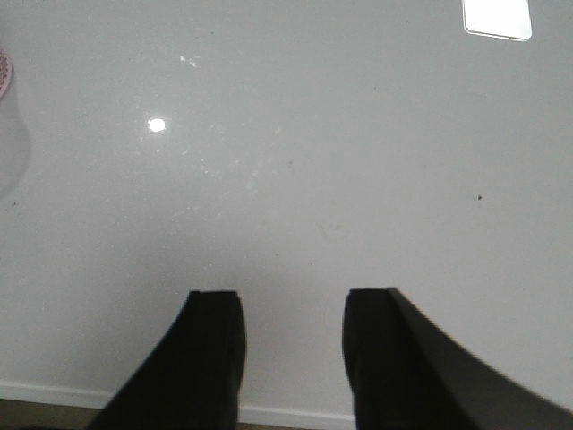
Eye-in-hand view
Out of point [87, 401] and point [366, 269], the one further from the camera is point [366, 269].
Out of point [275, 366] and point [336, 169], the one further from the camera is point [336, 169].
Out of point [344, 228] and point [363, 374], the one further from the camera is point [344, 228].
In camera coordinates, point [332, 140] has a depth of 0.356 m.
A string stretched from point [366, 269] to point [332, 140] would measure 0.108 m.
